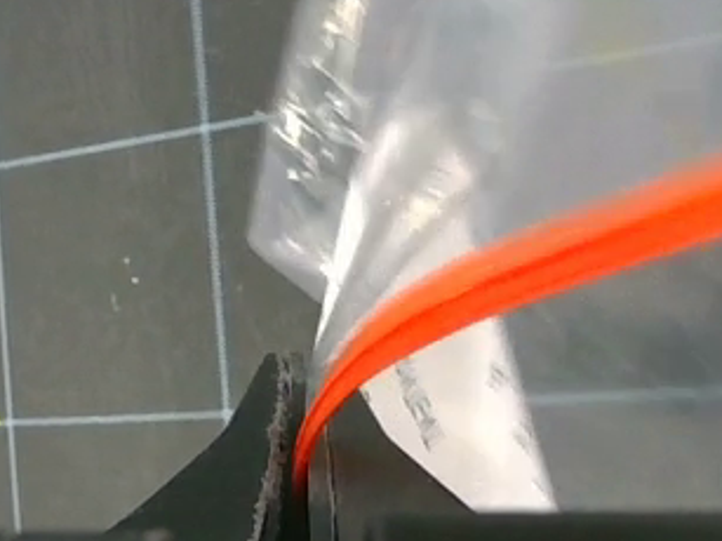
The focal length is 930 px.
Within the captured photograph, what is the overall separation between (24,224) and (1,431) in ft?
0.287

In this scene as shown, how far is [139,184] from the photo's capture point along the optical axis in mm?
358

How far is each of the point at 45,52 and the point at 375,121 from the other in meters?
0.148

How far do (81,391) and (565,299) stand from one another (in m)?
0.194

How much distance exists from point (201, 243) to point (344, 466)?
25.9 cm

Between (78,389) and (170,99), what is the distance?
0.398 ft

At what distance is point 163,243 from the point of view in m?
0.354

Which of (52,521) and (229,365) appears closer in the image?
(229,365)

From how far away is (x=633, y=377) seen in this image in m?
0.294

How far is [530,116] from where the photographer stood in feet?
1.016

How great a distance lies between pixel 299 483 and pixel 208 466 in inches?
0.44

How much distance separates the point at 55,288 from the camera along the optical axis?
0.372 m

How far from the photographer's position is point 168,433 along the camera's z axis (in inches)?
13.90

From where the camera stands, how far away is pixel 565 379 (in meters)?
0.301

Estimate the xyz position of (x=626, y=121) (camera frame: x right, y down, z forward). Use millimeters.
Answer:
(85, -48, 298)

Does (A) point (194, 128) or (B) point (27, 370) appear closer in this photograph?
(A) point (194, 128)

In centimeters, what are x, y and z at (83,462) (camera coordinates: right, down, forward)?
(-11.2, 7.7, 36.7)

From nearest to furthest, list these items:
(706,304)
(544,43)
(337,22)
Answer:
(706,304) → (544,43) → (337,22)

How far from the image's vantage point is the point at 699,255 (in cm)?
28.7

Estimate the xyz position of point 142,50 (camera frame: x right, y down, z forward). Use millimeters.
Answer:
(-86, -86, 358)

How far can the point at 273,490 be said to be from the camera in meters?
0.091

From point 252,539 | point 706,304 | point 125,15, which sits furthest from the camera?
point 125,15

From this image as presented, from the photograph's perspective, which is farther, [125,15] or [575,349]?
[125,15]
